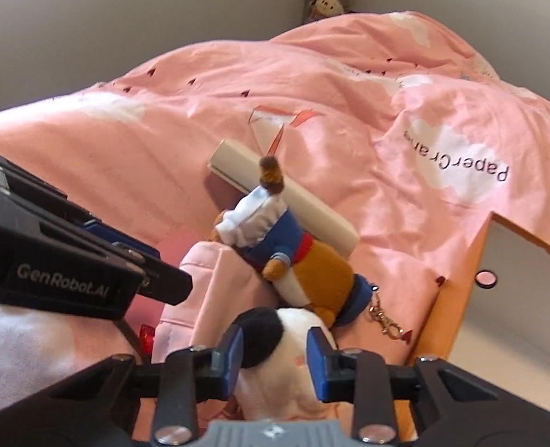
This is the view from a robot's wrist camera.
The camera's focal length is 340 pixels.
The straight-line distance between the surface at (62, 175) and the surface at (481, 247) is 31.9 centimetres.
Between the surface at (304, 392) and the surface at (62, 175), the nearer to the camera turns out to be the surface at (304, 392).
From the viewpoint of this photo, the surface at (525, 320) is 27.9 centimetres away.
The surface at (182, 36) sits 124.9 centimetres from the camera.
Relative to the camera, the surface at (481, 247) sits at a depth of 22.4 centimetres.
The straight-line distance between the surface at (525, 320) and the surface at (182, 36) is 144.7 centimetres.
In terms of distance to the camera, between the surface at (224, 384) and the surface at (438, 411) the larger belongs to the surface at (224, 384).
